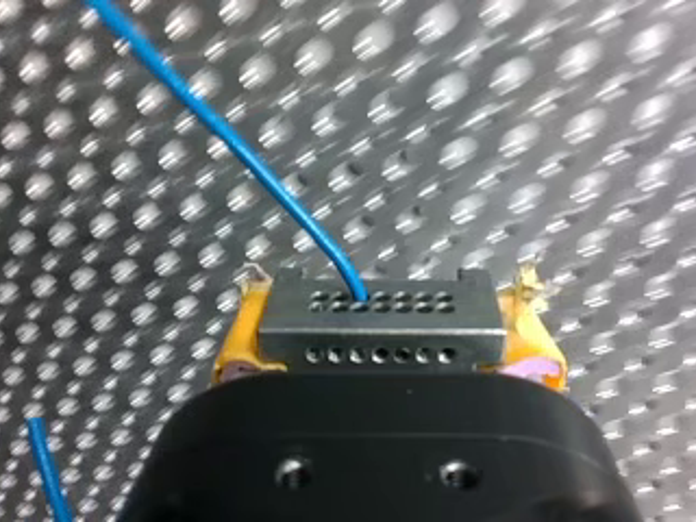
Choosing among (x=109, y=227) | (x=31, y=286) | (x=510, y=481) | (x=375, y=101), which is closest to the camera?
(x=510, y=481)

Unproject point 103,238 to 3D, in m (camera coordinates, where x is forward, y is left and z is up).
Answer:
(0.264, 0.097, 0.009)

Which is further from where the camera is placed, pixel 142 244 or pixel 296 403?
pixel 142 244

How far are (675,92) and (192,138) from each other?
0.160 meters

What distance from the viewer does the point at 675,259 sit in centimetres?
21.6

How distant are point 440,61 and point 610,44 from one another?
1.99 inches

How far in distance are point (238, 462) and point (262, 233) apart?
0.176 meters

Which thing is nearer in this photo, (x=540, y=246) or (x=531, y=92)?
(x=531, y=92)

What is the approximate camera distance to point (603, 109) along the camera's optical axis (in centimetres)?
20.0

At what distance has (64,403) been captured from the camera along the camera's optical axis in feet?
1.025

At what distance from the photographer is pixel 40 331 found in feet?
0.969

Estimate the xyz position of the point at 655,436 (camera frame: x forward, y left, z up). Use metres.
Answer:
(0.249, -0.120, -0.068)

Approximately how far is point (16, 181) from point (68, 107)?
4.2cm

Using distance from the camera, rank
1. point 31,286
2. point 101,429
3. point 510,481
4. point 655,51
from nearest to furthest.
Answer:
point 510,481
point 655,51
point 31,286
point 101,429

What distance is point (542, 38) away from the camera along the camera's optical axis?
0.195 metres

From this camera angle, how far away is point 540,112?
0.205m

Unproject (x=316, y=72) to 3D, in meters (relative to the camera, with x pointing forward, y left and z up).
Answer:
(0.215, 0.010, 0.062)

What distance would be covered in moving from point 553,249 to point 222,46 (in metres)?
0.131

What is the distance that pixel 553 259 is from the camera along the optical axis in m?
0.226

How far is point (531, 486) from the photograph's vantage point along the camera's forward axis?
0.070m

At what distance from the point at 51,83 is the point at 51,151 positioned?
26mm

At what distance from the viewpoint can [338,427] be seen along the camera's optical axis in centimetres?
7.9

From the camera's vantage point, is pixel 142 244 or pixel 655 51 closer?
pixel 655 51
